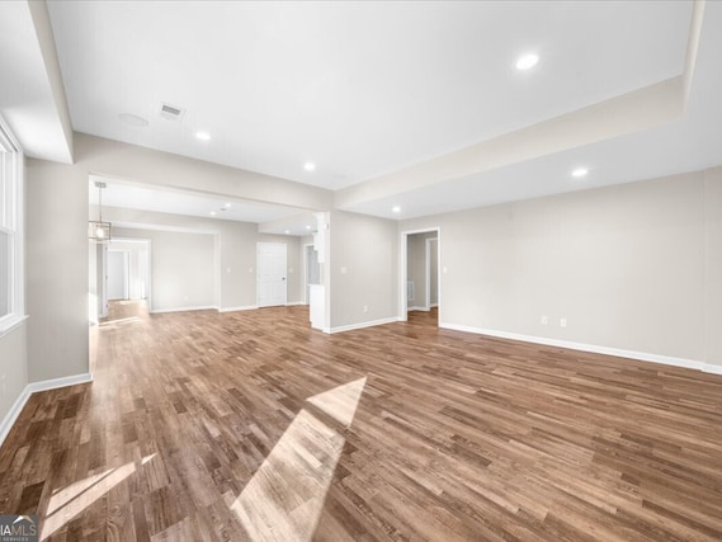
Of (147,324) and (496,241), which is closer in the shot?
(496,241)

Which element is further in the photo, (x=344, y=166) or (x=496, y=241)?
(x=496, y=241)

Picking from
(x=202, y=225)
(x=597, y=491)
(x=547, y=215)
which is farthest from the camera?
(x=202, y=225)

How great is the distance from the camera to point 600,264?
13.7ft

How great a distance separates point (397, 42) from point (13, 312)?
4149 mm

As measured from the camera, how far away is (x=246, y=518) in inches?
55.7

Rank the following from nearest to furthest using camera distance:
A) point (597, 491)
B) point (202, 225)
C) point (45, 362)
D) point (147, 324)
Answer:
point (597, 491), point (45, 362), point (147, 324), point (202, 225)

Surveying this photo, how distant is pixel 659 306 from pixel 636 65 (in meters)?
3.13

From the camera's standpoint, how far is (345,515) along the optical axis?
1430 millimetres

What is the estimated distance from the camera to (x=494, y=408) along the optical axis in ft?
8.38

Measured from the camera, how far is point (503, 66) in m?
2.15

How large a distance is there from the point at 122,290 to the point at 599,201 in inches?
658

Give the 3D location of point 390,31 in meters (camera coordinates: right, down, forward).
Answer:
(0.19, -1.53, 1.85)

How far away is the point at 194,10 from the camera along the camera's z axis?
5.57 feet

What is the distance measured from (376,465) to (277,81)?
9.53 feet

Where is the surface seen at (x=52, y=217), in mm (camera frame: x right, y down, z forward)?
(-3256, -563, 3086)

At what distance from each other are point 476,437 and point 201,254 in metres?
9.30

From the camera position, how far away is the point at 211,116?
288cm

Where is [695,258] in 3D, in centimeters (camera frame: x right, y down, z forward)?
(409, -15, 351)

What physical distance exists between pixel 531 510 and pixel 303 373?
253 centimetres

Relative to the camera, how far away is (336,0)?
1634 millimetres

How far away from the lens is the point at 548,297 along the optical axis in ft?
15.3

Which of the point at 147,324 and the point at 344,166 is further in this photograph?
the point at 147,324
